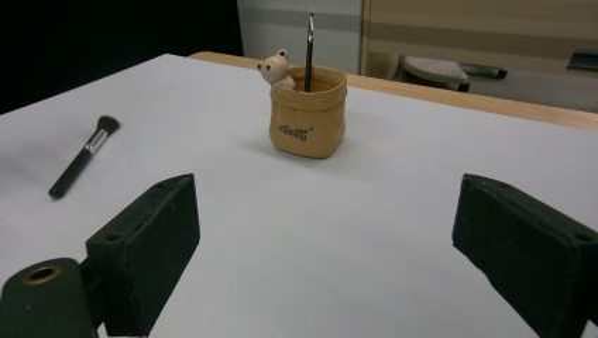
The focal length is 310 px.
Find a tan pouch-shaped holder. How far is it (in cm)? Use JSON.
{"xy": [308, 117], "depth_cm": 29.6}
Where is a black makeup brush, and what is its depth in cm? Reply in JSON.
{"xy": [81, 159], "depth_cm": 34.3}
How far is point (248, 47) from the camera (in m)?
1.790
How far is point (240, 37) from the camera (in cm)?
168.7
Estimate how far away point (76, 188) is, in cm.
31.7
